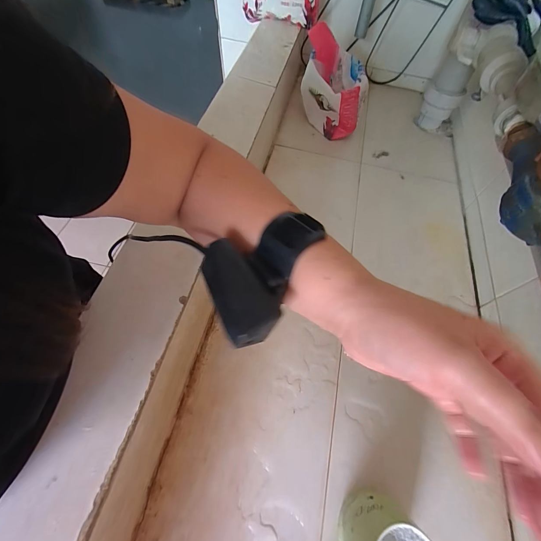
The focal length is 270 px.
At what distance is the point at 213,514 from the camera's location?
1.201 ft

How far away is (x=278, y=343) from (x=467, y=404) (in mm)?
356

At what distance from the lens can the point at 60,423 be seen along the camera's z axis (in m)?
0.285

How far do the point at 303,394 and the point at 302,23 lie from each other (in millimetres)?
896

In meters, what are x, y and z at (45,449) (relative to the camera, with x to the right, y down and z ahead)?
(-0.207, 0.165, 0.274)

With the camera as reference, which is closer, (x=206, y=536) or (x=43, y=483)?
(x=43, y=483)

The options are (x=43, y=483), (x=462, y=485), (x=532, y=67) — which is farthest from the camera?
(x=462, y=485)

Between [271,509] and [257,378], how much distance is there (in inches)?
6.29

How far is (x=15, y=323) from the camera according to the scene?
24.5 centimetres

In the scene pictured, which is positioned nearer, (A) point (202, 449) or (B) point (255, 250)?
(B) point (255, 250)

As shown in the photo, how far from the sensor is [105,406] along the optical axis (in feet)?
0.963

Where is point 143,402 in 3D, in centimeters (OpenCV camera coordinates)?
(-13.0, 13.7, 30.0)

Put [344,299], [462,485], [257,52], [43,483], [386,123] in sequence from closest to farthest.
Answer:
[344,299] → [43,483] → [462,485] → [257,52] → [386,123]

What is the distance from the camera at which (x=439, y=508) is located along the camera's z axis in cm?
37.1

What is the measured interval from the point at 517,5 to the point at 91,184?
758 mm

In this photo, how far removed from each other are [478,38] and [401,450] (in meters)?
0.735

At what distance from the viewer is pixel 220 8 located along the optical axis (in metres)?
0.757

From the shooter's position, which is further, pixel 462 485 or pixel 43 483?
pixel 462 485

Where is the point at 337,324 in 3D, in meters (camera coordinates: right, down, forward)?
(0.042, 0.033, 0.168)

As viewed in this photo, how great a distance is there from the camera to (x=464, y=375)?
113 mm

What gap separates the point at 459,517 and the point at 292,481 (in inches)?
9.09

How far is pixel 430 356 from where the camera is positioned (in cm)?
12.1

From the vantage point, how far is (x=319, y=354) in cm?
45.3
